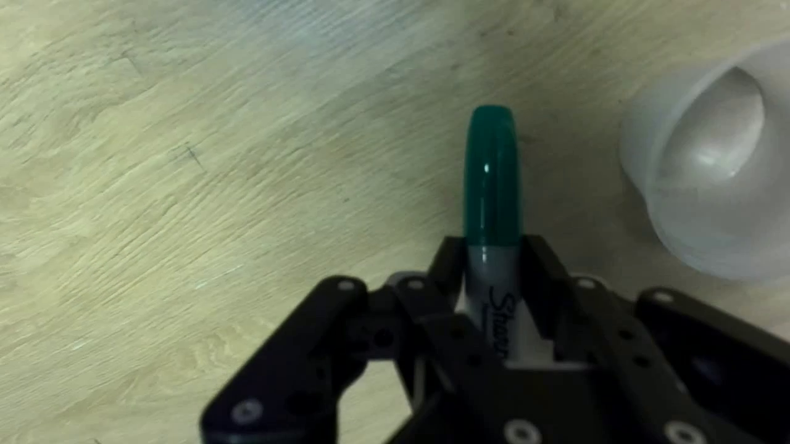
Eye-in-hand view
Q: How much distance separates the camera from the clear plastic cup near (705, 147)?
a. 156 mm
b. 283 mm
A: b. 283 mm
